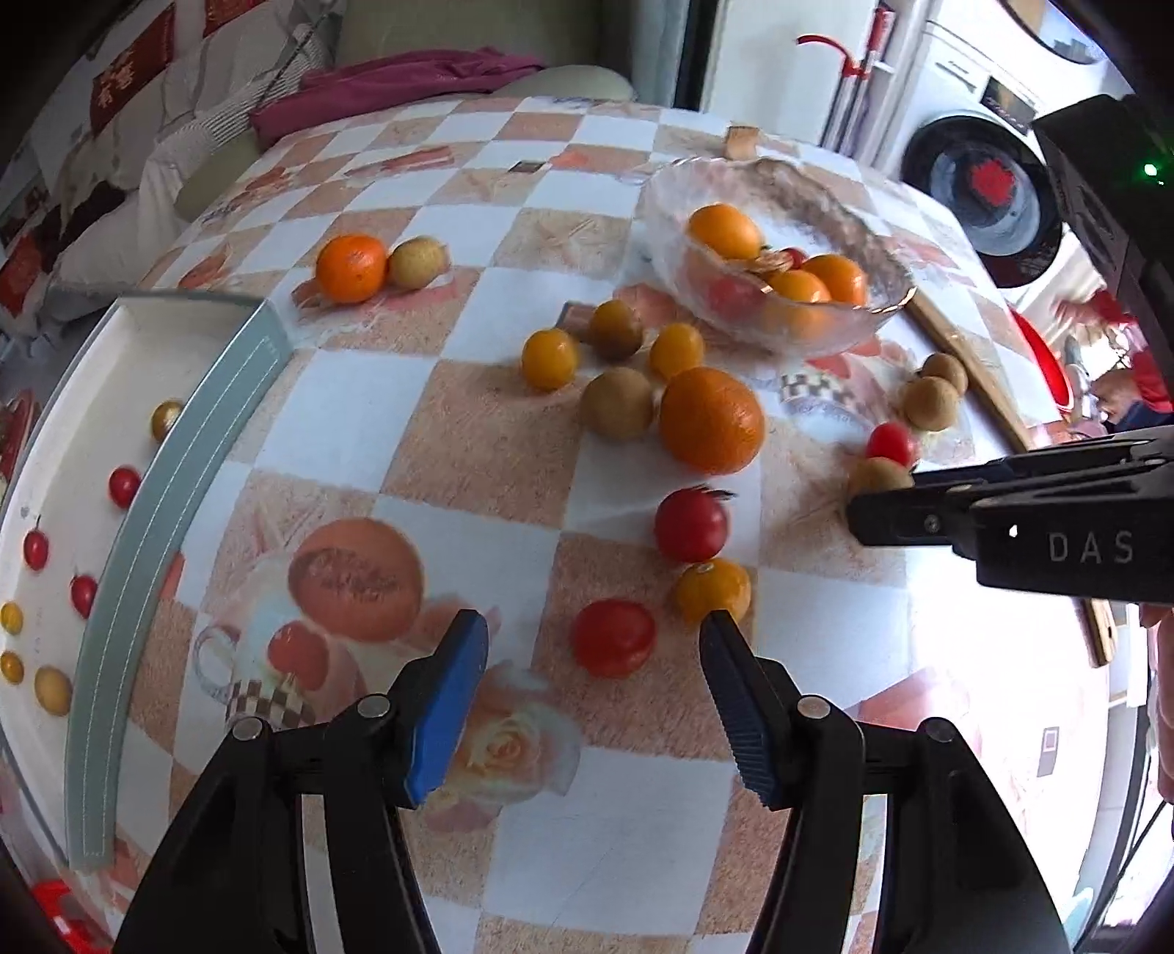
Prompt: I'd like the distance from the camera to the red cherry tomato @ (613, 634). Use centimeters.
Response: 11.4 centimeters

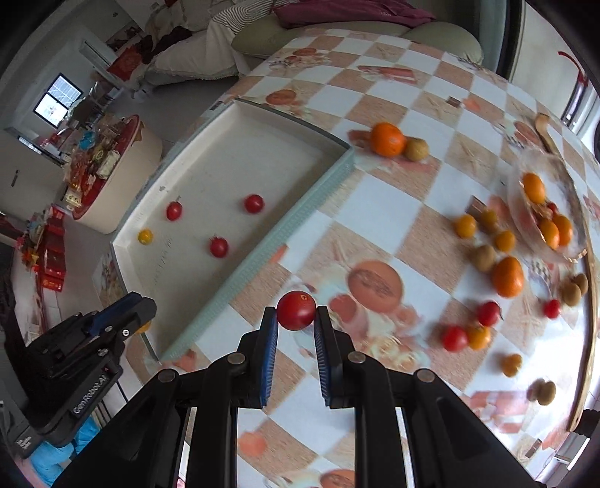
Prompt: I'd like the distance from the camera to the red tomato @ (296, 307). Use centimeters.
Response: 11.2 centimeters

